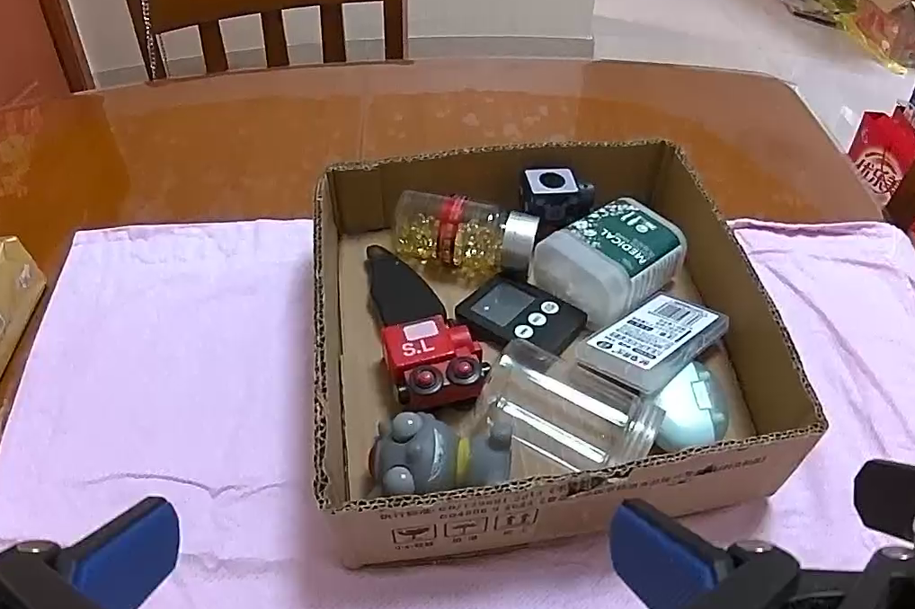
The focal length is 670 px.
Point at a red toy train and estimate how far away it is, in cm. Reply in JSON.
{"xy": [430, 357], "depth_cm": 35.7}
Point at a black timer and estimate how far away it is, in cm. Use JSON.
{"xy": [520, 316], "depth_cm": 39.7}
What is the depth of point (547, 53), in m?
2.130
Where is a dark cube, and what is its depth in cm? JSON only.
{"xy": [552, 189], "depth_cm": 43.5}
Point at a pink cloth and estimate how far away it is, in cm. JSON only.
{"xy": [170, 370], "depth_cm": 41.8}
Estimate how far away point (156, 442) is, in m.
0.386
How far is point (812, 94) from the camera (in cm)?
201.3
